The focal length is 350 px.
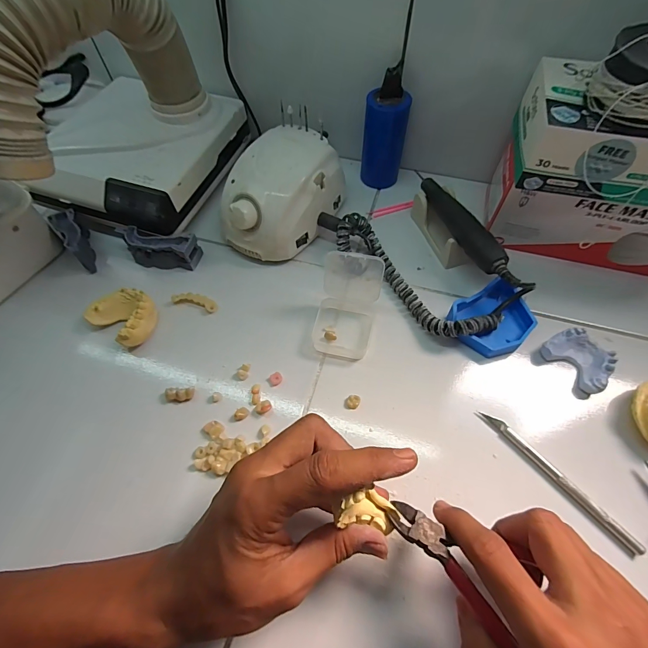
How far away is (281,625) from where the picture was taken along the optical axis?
245 mm

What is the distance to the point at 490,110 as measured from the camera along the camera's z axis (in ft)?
1.505

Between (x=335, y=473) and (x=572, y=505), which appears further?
(x=572, y=505)

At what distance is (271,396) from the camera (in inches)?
12.98

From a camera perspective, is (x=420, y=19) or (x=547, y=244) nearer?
(x=547, y=244)

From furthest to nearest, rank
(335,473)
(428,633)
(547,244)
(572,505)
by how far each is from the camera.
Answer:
(547,244), (572,505), (428,633), (335,473)

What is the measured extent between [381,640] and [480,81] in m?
0.582

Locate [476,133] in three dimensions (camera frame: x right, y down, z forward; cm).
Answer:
(20.4, -25.5, 47.5)

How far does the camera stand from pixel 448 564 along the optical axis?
0.214 m

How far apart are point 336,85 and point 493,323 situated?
13.58 inches

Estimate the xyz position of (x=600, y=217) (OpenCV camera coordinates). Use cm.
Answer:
(26.6, -10.2, 34.1)

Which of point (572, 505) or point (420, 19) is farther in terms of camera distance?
point (420, 19)

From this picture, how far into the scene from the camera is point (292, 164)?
0.376 meters

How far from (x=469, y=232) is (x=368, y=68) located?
0.800 feet

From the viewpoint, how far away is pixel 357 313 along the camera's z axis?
37.3 cm

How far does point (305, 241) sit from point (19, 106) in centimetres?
25.4

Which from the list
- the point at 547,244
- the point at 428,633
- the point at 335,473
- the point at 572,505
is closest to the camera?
the point at 335,473

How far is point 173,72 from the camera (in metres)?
0.374

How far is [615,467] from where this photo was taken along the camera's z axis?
0.958ft

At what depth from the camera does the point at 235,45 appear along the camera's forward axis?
1.319 feet

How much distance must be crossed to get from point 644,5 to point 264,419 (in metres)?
0.565

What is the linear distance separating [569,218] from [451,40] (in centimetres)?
26.9

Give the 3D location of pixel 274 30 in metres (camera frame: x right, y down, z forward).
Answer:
(-0.055, -0.330, 0.398)
